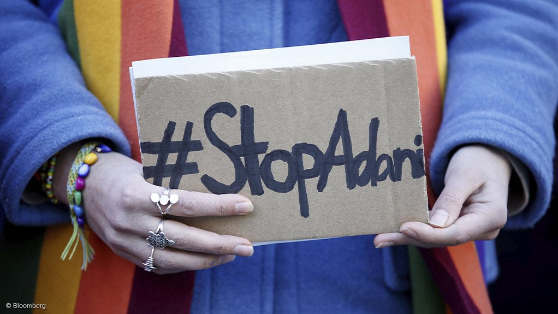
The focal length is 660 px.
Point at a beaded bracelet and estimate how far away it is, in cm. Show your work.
Position in the image: (77, 199)
Opposite edges: (81, 268), (87, 142)
Size in pixels = √((87 − 81)² + (268 − 142)²) = 126 px
Actual size ≈ 10.7 cm
Depth = focal length × actual size ÷ size in pixels = 660 × 10.7 ÷ 126 = 56.0 cm
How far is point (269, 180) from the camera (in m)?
0.52
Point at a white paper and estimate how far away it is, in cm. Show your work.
Position in the image: (278, 58)
Opposite edges: (132, 72), (409, 47)
Size in pixels = √((409 − 132)² + (72 − 47)²) = 278 px
Actual size ≈ 21.4 cm
Depth = focal length × actual size ÷ size in pixels = 660 × 21.4 ÷ 278 = 50.8 cm
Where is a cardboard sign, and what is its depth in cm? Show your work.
Position in the image: (289, 135)
Opposite edges: (137, 120), (421, 151)
Size in pixels = √((421 − 137)² + (151 − 120)²) = 286 px
Actual size ≈ 22.2 cm
Depth = focal length × actual size ÷ size in pixels = 660 × 22.2 ÷ 286 = 51.2 cm
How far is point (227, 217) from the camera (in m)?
0.52
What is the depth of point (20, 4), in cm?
61.5
